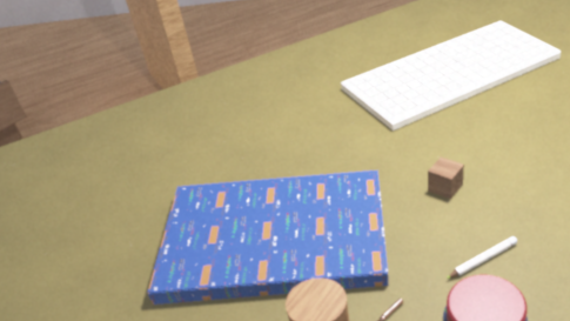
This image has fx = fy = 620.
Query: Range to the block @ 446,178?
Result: 667 mm.
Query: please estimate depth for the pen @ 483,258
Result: 595 mm.
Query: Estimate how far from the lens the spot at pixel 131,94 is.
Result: 2512 mm.
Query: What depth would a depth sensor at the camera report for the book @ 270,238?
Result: 651 mm.
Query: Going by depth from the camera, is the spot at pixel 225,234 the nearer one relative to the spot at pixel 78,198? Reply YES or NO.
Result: YES.
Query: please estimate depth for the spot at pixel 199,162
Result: 805 mm.
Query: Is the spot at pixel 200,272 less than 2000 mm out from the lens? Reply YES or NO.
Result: YES.
